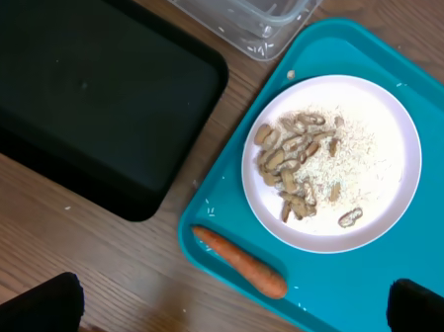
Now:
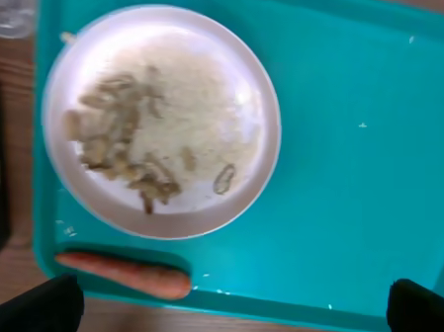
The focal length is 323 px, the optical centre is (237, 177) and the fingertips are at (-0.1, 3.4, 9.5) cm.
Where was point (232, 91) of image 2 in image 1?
[387, 156]
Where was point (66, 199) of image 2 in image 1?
[223, 185]
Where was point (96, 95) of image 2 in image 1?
[293, 121]
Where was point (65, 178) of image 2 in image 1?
[242, 170]
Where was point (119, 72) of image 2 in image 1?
[317, 112]
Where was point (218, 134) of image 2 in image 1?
[362, 183]
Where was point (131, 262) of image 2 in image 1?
[248, 254]
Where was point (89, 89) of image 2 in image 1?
[290, 115]
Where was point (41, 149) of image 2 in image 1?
[235, 143]
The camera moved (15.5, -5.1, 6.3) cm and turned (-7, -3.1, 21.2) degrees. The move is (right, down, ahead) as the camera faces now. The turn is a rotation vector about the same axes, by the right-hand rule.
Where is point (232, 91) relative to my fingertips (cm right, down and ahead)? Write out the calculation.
Same point in image 1: (387, 156)
Lens distortion: small
Without the rotation = (387, 156) rotated by (7, 3.1, -21.2) degrees = (386, 56)
Shift in x = 386 - 232 = 154 px
Pixels from centre = 386 - 237 = 149 px
Depth = (focal length × move right - pixels from centre × move ahead) / shift = (323 × 15.5 - 149 × 6.3) / 154 = (5006.5 - 938.7) / 154 = 4067.8 / 154 = 26.4 cm
Right of the camera = (x - centre x) × depth / focal length = (232 - 237) × 26.4 / 323 = -0.4 cm
Down from the camera = (y - centre y) × depth / focal length = (91 - 177) × 26.4 / 323 = -7.0 cm
From the fingertips = (right, down, depth) - fingertips = (-0.4, -7.0, 26.4) - (-0.1, 3.4, 9.5) = (-0.3, -10.4, 16.9) cm
Between the fingers? no
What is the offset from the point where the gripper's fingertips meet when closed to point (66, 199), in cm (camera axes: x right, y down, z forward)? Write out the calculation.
Same point in image 1: (223, 185)
Lens distortion: small
Without the rotation = (223, 185) rotated by (7, 3.1, -21.2) degrees = (237, 148)
Shift in x = 237 - 66 = 171 px
Pixels from centre = 237 - 237 = 0 px
Depth = (focal length × move right - pixels from centre × move ahead) / shift = (323 × 15.5 - 0 × 6.3) / 171 = (5006.5 - 0) / 171 = 5006.5 / 171 = 29.3 cm
Right of the camera = (x - centre x) × depth / focal length = (66 - 237) × 29.3 / 323 = -15.5 cm
Down from the camera = (y - centre y) × depth / focal length = (199 - 177) × 29.3 / 323 = 2.0 cm
From the fingertips = (right, down, depth) - fingertips = (-15.5, 2.0, 29.3) - (-0.1, 3.4, 9.5) = (-15.4, -1.4, 19.8) cm
Between the fingers? no
